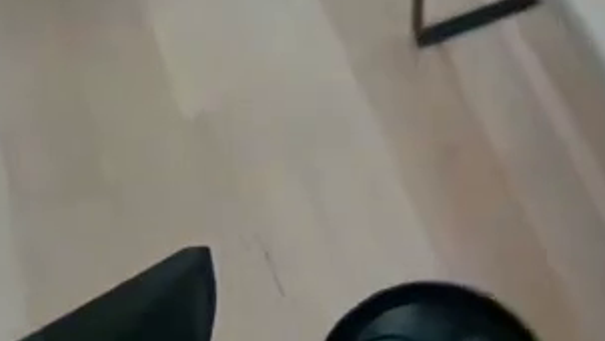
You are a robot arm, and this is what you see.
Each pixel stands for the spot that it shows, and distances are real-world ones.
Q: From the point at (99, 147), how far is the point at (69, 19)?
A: 3.5 in
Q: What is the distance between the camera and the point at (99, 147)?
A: 13.9 in
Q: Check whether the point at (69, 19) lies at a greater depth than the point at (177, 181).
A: yes
